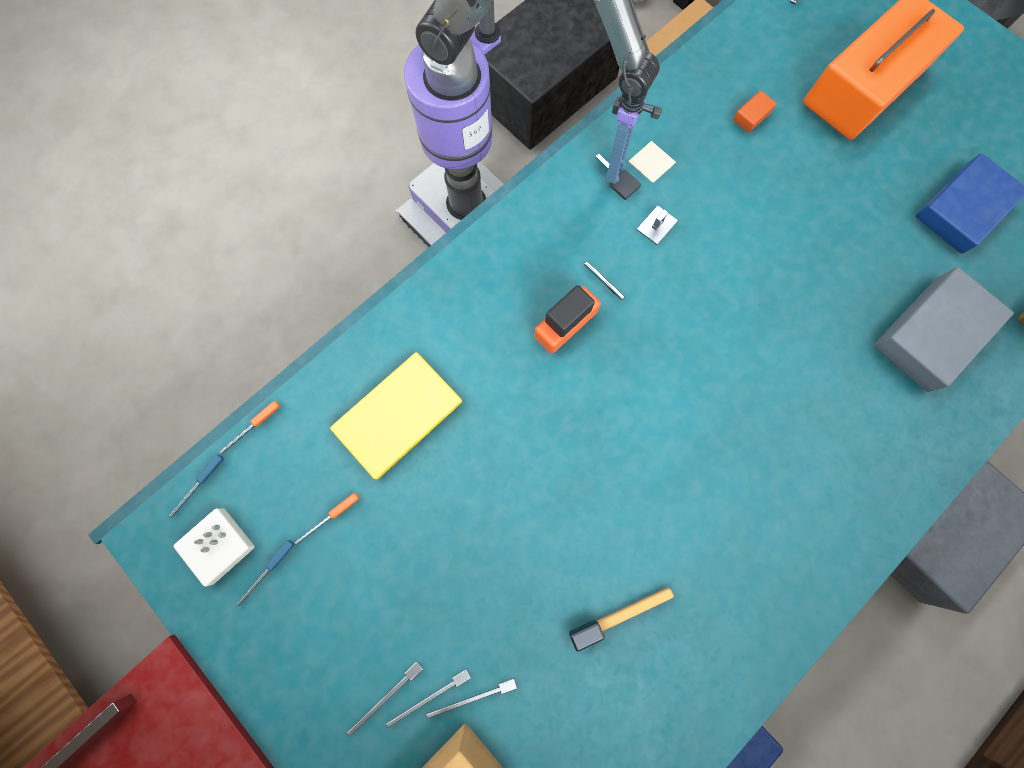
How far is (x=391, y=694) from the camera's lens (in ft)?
4.864

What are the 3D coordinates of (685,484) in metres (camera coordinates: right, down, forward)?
(0.535, 0.310, 1.618)

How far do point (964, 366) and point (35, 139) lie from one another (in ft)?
14.580

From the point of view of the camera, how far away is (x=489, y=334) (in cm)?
172.6

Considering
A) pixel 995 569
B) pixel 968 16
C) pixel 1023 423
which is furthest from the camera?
pixel 1023 423

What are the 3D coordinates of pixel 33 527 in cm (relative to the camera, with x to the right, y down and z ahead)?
(-224.4, 67.3, 246.1)

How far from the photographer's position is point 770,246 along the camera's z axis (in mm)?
1795

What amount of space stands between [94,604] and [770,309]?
309.4cm

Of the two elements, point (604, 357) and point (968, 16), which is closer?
point (604, 357)

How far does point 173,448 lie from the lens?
254.2 centimetres

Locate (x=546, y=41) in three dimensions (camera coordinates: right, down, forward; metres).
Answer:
(0.173, -1.717, 2.631)

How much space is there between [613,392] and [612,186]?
73.1 cm

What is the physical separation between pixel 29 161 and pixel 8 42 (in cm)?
83.8

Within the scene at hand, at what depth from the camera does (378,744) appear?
57.55 inches

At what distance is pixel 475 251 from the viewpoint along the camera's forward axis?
1791 millimetres

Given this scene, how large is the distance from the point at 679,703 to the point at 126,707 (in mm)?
1517

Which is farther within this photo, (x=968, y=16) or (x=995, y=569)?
(x=995, y=569)

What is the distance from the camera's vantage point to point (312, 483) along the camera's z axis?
5.315 ft

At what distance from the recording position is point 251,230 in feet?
9.181

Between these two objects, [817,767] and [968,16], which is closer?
[968,16]

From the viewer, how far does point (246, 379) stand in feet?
8.589

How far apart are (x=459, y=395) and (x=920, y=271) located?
160.6 cm

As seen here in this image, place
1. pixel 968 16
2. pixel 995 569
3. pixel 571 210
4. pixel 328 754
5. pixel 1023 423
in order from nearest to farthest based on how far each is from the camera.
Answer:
pixel 328 754 < pixel 571 210 < pixel 968 16 < pixel 995 569 < pixel 1023 423
